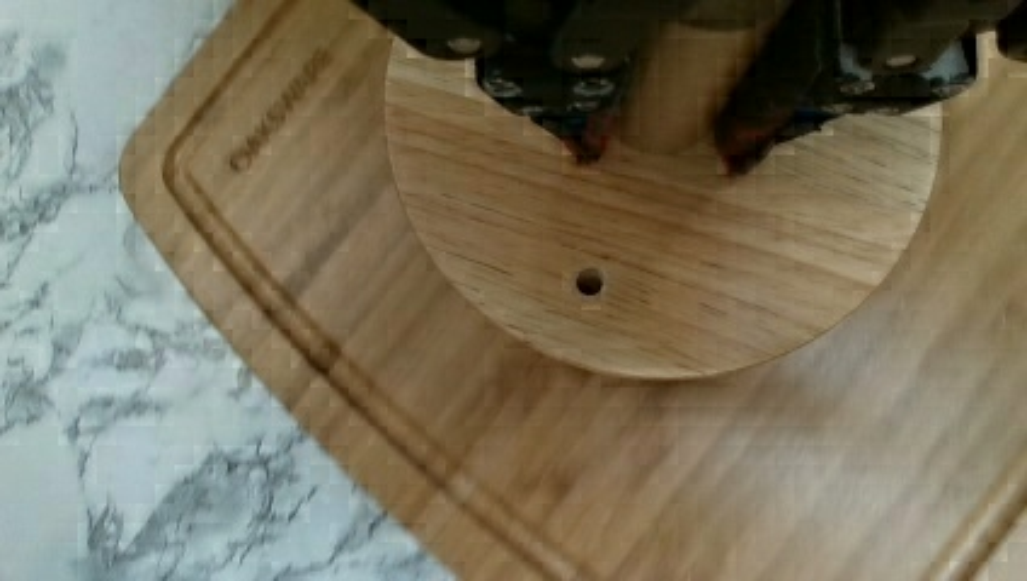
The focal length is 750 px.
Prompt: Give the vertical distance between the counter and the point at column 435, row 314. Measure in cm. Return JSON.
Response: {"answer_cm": 1.7}

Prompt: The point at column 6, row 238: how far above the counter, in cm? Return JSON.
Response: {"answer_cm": 0.0}

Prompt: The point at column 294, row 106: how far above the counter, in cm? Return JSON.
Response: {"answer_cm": 1.8}

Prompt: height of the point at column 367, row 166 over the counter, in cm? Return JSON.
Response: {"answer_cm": 1.8}

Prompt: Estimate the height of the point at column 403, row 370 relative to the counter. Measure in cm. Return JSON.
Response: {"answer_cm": 1.7}

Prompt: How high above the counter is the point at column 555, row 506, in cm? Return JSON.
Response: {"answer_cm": 1.5}

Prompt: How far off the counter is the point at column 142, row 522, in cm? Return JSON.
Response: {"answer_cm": 0.0}

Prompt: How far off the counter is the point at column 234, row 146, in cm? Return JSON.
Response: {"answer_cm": 1.8}

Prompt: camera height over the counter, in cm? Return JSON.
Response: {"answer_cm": 23.2}

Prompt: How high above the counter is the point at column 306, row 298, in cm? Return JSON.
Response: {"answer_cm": 1.8}

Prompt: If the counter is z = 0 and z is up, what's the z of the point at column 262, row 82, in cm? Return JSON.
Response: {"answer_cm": 1.8}

